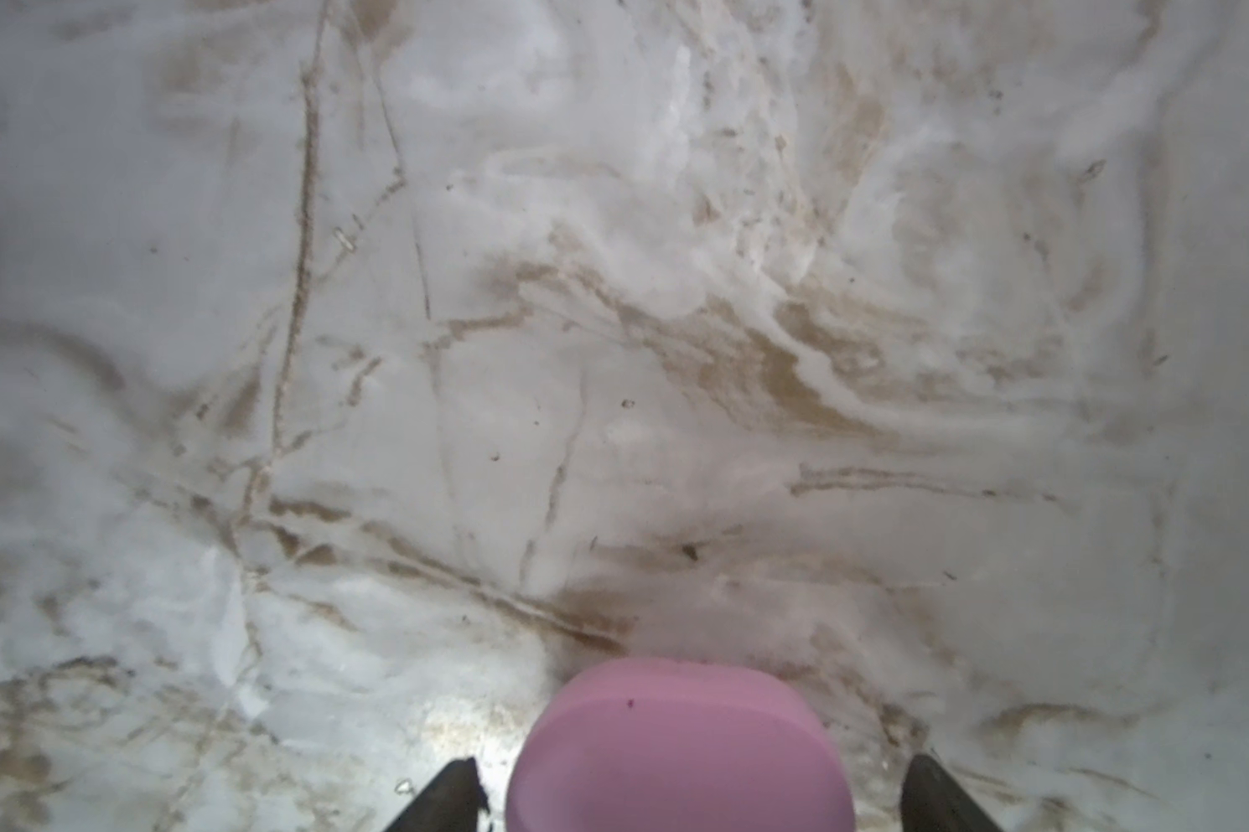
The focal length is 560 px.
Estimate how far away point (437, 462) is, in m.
0.116
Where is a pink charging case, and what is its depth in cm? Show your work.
Position in the image: (679, 816)
Edge pixels: (509, 785), (854, 822)
Span in the image = sqrt((854 - 509)**2 + (822 - 785)**2) = 347 px
Physical span ~ 5.5 cm
Distance = focal length * physical span / span in the image = 560 * 5.5 / 347 = 8.9 cm
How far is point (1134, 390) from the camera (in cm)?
11.4
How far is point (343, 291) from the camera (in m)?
0.115
